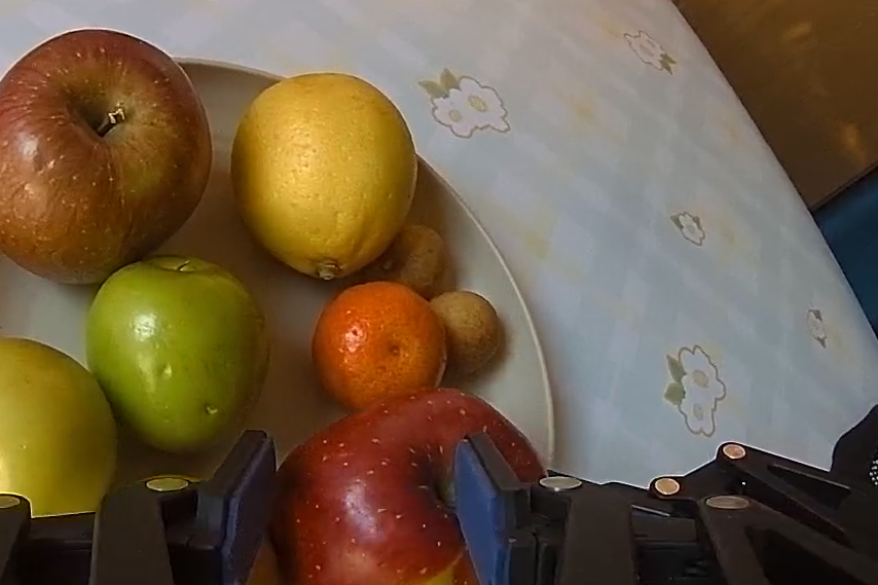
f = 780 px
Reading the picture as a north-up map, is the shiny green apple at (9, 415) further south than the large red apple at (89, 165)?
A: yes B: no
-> A
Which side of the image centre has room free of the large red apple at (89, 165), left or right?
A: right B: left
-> A
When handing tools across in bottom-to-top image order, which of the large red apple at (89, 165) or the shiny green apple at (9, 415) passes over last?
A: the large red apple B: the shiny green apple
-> A
